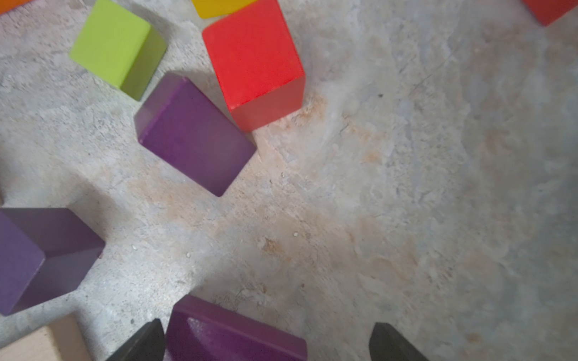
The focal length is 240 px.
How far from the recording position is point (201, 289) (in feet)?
0.36

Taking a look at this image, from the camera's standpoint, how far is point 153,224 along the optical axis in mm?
112

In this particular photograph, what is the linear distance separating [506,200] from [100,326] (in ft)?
0.65

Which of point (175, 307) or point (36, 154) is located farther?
point (36, 154)

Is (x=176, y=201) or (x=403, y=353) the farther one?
(x=176, y=201)

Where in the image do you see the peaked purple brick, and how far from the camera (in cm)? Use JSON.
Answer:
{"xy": [194, 133], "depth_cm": 9.4}

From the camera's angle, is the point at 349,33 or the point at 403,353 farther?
the point at 349,33

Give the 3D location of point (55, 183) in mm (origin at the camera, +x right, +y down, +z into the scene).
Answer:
(-122, 1, 114)

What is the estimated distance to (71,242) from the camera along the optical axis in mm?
96

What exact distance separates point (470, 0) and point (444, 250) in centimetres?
10.3

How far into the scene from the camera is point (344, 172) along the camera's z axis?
0.369 feet

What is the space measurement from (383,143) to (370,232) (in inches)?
1.49

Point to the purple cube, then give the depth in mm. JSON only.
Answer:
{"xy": [28, 259], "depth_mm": 82}

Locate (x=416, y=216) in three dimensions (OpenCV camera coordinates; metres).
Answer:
(0.056, 0.015, 0.111)

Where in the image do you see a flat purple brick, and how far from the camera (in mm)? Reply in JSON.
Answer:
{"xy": [230, 348], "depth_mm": 87}

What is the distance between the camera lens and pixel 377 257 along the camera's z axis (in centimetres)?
11.0

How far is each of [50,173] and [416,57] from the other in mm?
188

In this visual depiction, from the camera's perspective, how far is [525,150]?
11.2 centimetres

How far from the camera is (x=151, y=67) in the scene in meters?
0.11

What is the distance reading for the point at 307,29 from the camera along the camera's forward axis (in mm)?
117
